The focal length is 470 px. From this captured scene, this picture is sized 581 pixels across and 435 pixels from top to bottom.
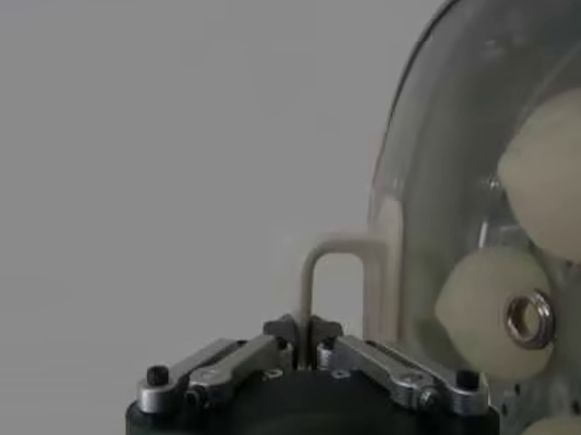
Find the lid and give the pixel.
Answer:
(443, 207)

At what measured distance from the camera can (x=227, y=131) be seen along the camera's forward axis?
527 mm

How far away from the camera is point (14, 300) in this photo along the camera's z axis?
48.8cm

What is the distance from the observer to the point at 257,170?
0.53 meters

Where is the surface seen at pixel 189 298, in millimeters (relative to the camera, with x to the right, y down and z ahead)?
(-111, 89, 509)

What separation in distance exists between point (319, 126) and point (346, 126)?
0.105 ft

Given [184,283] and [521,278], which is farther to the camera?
[184,283]

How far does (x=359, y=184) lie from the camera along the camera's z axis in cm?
54.3

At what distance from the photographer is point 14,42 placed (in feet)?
1.67

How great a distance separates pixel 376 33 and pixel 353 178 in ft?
0.58

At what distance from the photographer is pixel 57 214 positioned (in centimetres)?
49.9

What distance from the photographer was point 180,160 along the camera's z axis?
518mm

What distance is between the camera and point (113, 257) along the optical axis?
0.50m

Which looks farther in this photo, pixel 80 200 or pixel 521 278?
pixel 80 200

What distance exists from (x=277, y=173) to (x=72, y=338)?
286mm

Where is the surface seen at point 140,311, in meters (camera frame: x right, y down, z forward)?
(-0.162, 0.102, 0.502)

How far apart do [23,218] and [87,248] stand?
0.250ft

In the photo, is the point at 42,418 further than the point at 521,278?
Yes
